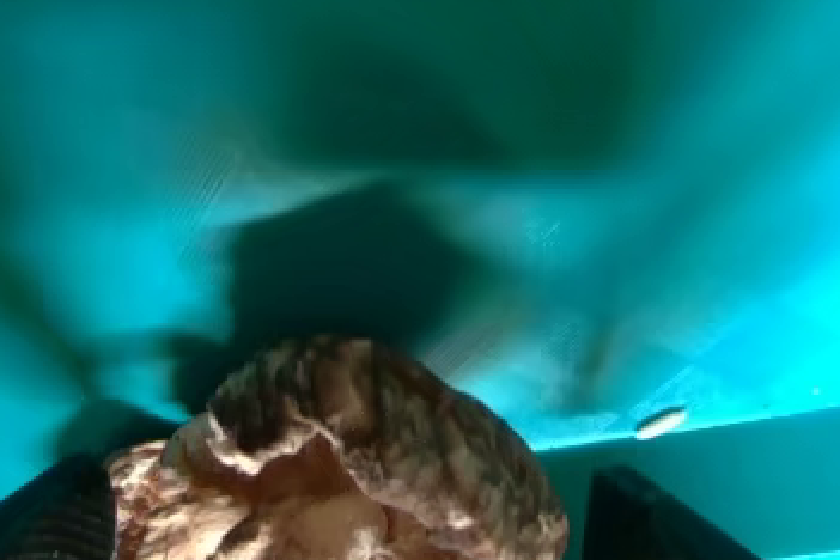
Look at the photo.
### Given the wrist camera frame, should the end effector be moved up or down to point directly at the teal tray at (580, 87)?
up

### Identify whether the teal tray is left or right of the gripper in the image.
right

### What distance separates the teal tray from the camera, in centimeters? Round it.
about 7 centimetres

